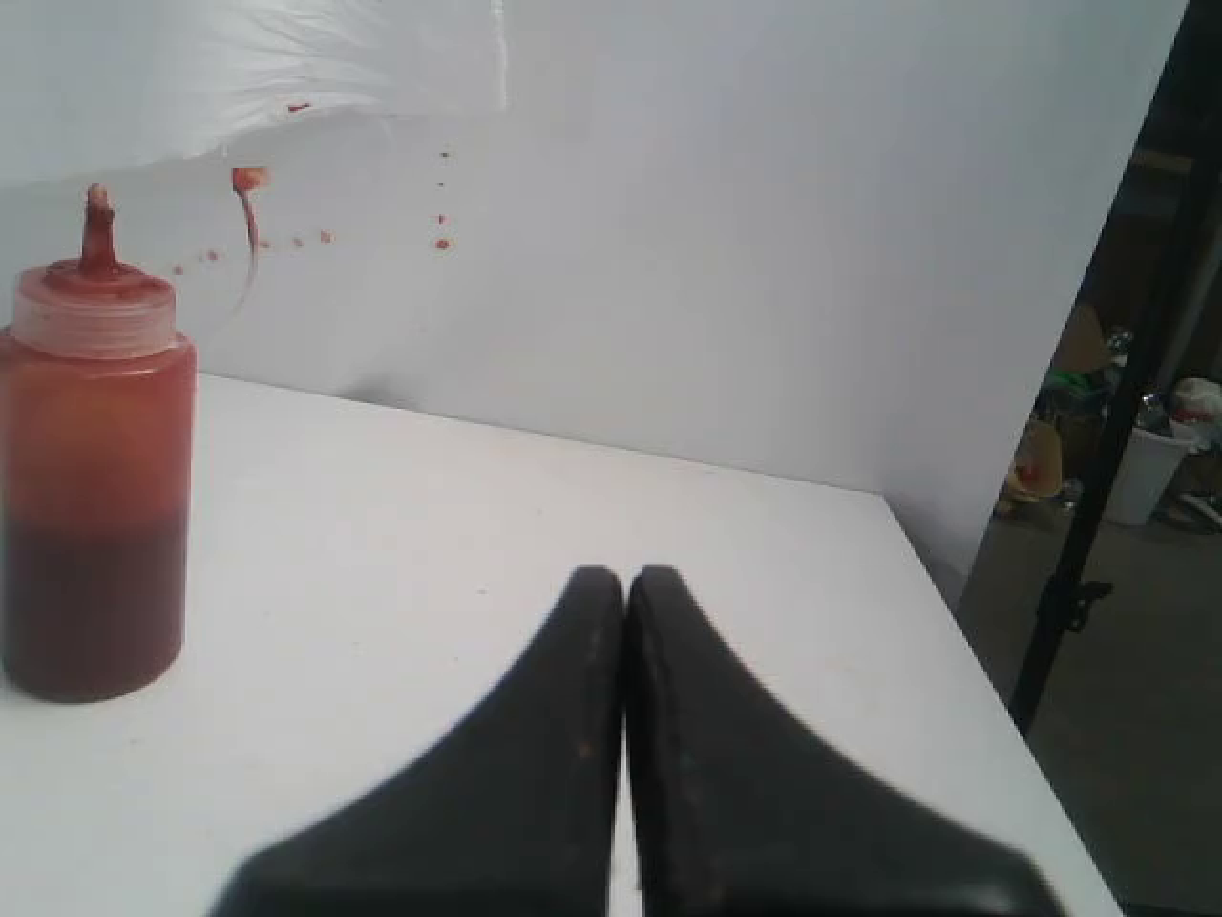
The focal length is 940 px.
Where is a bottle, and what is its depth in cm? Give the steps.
Location: (94, 488)
Opposite edges: (98, 186), (98, 700)
Span in the image = 700 - 186 = 514 px
Actual span ≈ 21.2 cm
Distance from the camera = focal length * actual span / span in the image = 940 * 21.2 / 514 = 38.8 cm
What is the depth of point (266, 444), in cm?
65.2
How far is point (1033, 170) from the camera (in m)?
0.635
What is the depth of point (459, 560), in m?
0.560
